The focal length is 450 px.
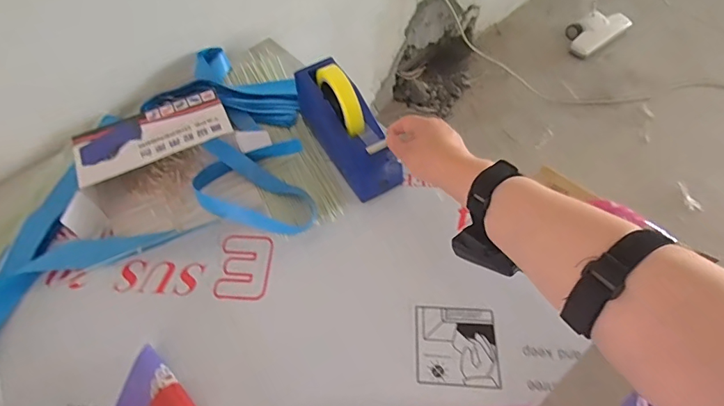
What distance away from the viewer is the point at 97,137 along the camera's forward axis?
64.1 cm

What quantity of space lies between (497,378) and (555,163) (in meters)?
0.858

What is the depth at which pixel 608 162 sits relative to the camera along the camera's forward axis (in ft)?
3.898

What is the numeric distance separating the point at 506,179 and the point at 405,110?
96.5 cm

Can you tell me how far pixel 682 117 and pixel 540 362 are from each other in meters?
1.053

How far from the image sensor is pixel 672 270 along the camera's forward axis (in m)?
0.285

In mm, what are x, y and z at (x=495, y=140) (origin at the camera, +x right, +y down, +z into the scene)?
(371, -173, 1266)

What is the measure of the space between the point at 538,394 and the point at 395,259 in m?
0.245

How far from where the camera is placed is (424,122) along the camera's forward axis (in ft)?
1.698

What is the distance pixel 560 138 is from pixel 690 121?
0.342 m

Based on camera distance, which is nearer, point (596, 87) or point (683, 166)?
point (683, 166)

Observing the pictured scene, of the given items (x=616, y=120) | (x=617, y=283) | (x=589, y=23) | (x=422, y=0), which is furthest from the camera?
(x=589, y=23)

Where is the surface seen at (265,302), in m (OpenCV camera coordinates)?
(-0.121, 0.126, 0.573)

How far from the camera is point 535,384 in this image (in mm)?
498

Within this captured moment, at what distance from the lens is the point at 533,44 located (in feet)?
4.631

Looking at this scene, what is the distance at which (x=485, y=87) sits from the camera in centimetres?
133.5

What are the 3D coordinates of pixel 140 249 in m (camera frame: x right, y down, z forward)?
(-0.299, 0.063, 0.614)

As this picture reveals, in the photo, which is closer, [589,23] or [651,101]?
[651,101]

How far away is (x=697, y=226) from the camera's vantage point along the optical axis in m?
1.089

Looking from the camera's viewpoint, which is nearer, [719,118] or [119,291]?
[119,291]

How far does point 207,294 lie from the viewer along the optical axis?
0.581m

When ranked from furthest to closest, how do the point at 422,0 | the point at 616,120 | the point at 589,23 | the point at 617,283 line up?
the point at 589,23
the point at 616,120
the point at 422,0
the point at 617,283

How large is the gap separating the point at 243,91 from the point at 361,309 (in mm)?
398
